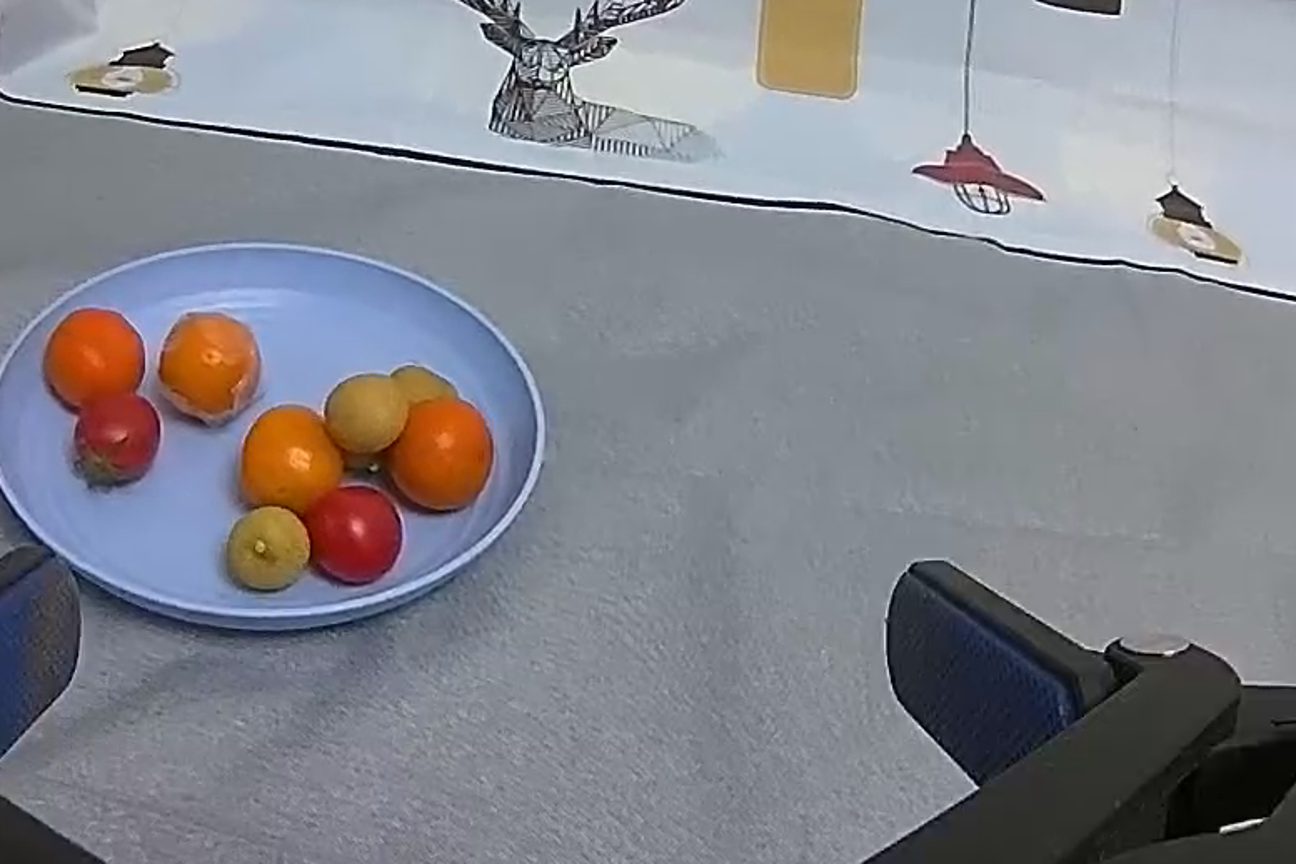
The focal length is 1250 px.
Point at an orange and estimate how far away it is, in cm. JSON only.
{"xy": [446, 454], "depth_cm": 41.7}
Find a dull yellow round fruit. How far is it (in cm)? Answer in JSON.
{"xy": [269, 544], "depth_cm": 37.9}
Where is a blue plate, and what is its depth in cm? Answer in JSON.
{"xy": [326, 319], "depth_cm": 50.0}
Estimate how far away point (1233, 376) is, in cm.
52.6
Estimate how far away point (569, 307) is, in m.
0.537
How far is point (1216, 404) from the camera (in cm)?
50.7
